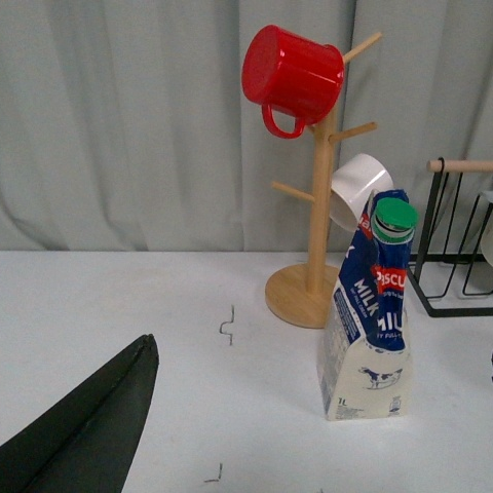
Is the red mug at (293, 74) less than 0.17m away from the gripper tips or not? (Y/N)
N
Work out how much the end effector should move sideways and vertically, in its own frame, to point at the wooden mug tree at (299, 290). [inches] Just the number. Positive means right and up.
[0.6, -9.3]
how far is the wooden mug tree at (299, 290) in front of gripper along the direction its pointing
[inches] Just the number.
14.0
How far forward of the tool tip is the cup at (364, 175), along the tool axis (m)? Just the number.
0.368
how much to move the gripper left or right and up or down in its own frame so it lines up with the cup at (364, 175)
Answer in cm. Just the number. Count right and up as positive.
[8.6, -8.6]
